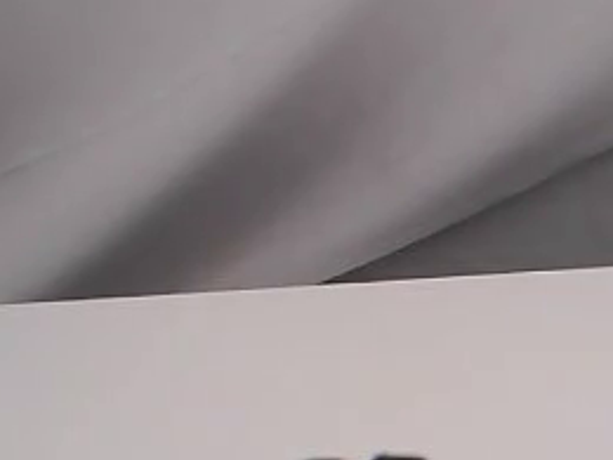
Query: how far between pixel [383, 435] and pixel [86, 182]
Measure in inches.
Result: 12.5 inches
Query: Is it pixel [583, 298] or pixel [383, 435] that's closer to the camera?
Result: Pixel [383, 435]
Query: From where this photo was taken, how far away is pixel [585, 27]? Measure in inches.
Result: 28.5 inches
Query: Tell me the distance from the camera to pixel [86, 182]. Measure in inches.
Result: 29.5 inches
Query: From this vantage point, how far off is pixel [331, 218]? Measure in inches.
Result: 31.0 inches
Query: what is distance of pixel [578, 128] to the camera
Measure in inches.
Result: 30.0 inches
Query: Give me the range from the camera to pixel [107, 88]. Measure in inches.
Result: 28.5 inches
Query: Please compute the straight-line distance between pixel [583, 298] and pixel [578, 128]. Measure in inches.
Result: 7.5 inches
